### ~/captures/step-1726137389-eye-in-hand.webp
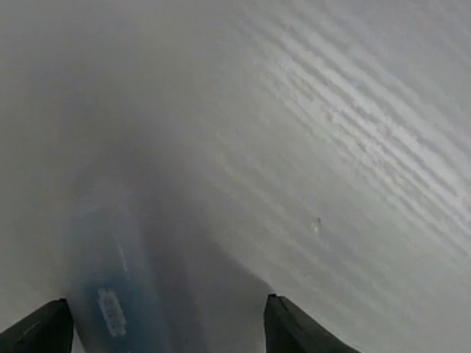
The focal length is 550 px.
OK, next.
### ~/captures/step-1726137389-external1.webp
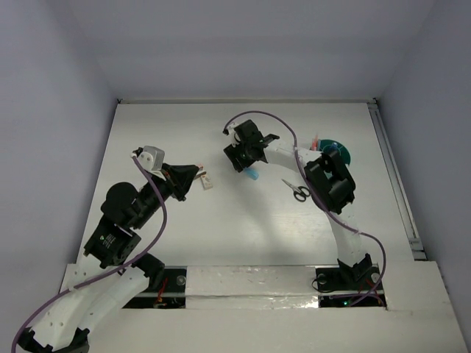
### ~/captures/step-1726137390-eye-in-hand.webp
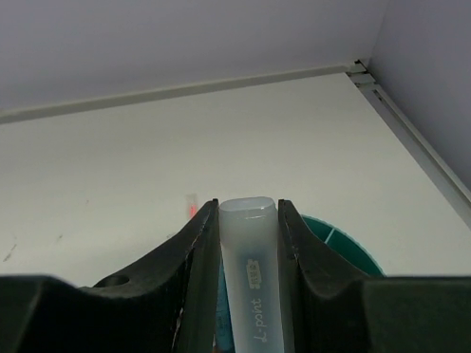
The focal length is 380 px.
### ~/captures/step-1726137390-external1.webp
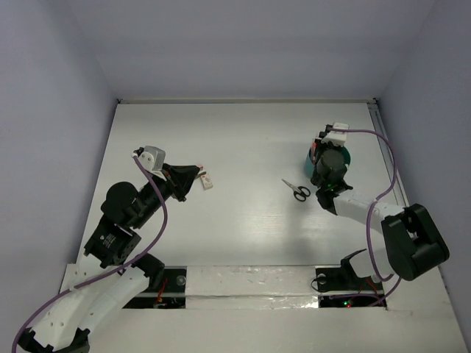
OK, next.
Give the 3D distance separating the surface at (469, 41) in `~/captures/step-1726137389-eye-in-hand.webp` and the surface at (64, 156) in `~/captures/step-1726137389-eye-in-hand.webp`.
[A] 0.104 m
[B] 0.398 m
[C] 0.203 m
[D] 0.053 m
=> [A]
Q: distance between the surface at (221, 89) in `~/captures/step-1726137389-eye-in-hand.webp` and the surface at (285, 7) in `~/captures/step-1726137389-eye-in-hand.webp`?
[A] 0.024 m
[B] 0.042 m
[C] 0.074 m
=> [A]
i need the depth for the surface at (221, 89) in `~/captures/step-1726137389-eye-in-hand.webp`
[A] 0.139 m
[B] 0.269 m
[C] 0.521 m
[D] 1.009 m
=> [A]
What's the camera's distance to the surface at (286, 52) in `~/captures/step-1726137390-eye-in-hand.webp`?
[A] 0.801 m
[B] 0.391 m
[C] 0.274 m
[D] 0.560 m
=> [D]
